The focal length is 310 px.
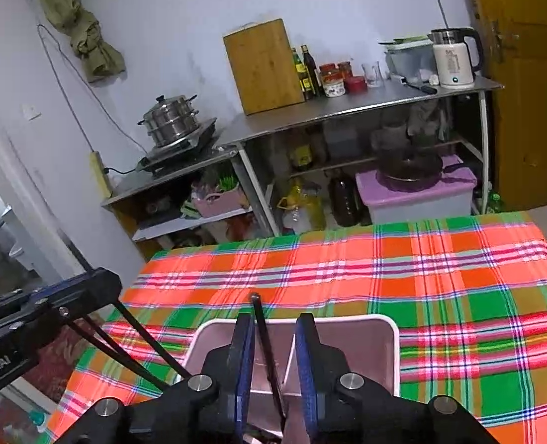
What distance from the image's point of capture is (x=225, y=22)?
4.239 feet

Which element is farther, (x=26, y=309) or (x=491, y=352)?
(x=491, y=352)

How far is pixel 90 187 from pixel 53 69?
65.0 centimetres

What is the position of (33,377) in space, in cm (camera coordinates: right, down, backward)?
(-163.4, 100.7, -137.9)

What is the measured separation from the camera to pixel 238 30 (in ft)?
4.233

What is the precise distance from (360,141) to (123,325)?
1.320 m

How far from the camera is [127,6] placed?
4.025ft

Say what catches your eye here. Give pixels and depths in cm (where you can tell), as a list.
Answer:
- pink rectangular bin (374,351): 19.1 cm
- black chopstick (267,351)

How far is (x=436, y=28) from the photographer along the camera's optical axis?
1149 millimetres

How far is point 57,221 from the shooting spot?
1095 millimetres

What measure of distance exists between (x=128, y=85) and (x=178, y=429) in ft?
6.073

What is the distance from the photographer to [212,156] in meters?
1.195

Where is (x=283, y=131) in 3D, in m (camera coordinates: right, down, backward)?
(0.050, -0.441, -1.452)

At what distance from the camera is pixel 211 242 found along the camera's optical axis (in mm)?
1686

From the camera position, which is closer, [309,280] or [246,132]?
[309,280]

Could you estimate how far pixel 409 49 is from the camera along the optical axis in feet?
3.512

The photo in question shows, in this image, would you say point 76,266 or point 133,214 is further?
point 133,214

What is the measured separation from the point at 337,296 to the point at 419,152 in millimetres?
1130
